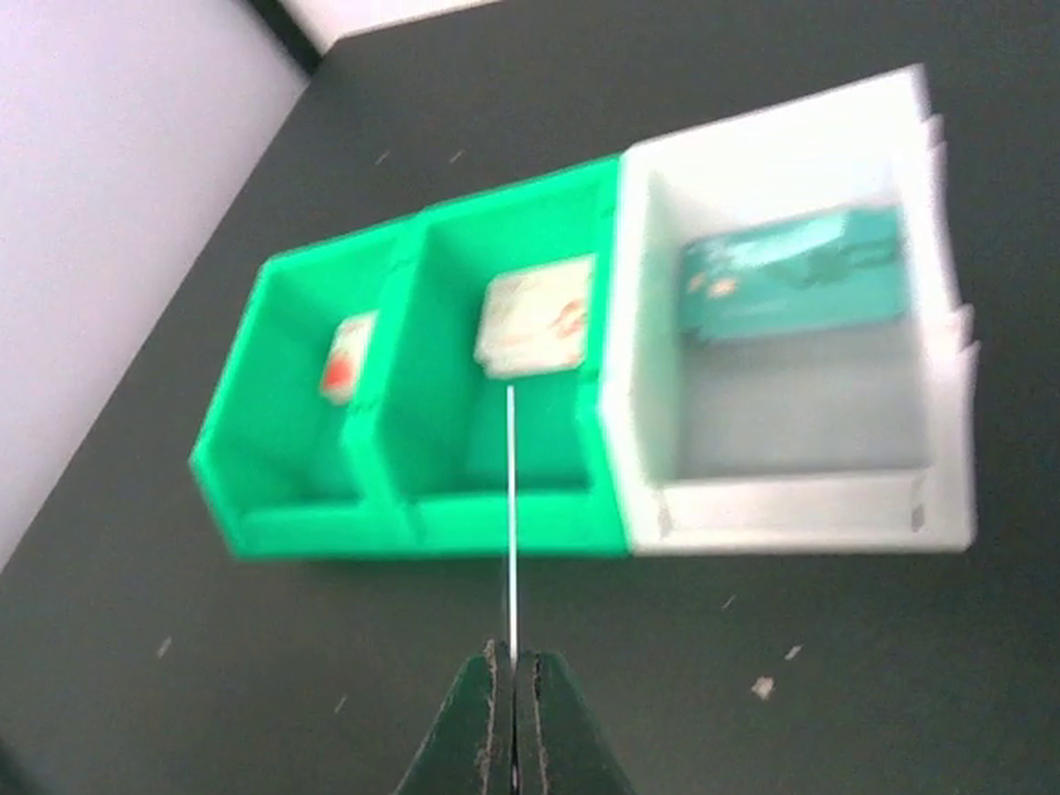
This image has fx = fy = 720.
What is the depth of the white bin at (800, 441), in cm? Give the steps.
Real size: about 18.5 cm
Edge pixels: (786, 105), (790, 549)
Apparent size = sqrt((790 - 786)^2 + (549 - 105)^2) = 444 px
Depth = focal length * real size / apparent size = 720 * 18.5 / 444 = 30.0 cm
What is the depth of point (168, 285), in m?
0.731
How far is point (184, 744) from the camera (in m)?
0.413
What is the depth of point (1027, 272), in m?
0.303
